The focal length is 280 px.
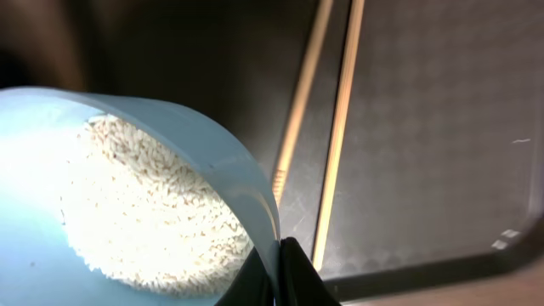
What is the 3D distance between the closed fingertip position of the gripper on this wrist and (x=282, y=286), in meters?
0.02

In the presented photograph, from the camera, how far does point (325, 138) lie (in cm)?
19.3

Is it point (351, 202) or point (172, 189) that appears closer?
point (172, 189)

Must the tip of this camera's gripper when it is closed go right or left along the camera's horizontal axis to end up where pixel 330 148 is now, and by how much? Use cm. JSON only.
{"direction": "right", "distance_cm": 4.0}

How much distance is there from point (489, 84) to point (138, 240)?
23.3 cm

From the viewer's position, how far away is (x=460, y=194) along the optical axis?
20.7 cm

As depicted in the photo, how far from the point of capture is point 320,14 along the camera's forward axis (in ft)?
0.56

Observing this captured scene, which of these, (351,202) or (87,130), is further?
(351,202)

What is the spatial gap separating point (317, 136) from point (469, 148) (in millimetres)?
112

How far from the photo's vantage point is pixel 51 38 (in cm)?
17.1

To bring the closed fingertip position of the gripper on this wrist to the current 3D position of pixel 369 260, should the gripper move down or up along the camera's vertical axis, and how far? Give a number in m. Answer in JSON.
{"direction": "down", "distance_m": 0.052}

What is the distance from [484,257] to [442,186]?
0.08 m

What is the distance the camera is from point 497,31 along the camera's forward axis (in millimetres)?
177

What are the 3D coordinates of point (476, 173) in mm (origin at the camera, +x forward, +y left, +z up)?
(203, -150, -15)

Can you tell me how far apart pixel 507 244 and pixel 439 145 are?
10.7 cm

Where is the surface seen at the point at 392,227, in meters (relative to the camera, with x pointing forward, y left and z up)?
(0.213, -0.091, -0.057)

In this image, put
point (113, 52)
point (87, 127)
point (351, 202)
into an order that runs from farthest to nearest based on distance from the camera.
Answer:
point (351, 202) > point (113, 52) > point (87, 127)

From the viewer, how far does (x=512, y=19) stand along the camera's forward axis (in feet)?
0.58

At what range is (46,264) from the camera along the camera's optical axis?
112 millimetres

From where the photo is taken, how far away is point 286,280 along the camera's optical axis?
0.07 metres

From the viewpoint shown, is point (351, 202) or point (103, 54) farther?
point (351, 202)

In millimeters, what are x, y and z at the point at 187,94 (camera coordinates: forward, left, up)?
(182, 57, 39)

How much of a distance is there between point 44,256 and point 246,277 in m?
0.10

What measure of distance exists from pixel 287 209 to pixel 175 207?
0.11 m

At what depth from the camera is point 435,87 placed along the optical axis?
0.19 meters

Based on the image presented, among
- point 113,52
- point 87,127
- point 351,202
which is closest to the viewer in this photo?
point 87,127

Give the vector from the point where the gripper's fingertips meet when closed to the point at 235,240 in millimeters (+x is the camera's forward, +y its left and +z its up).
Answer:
(25, 16, -4)
